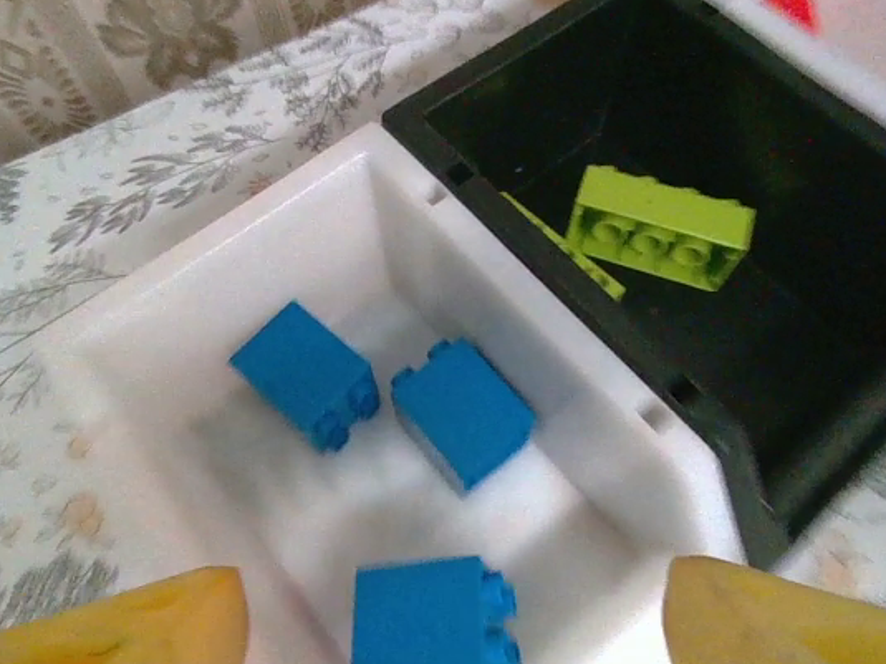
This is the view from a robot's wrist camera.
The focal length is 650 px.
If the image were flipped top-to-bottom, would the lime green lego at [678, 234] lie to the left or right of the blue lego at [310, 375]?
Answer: right
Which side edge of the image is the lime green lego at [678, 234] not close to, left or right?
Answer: left
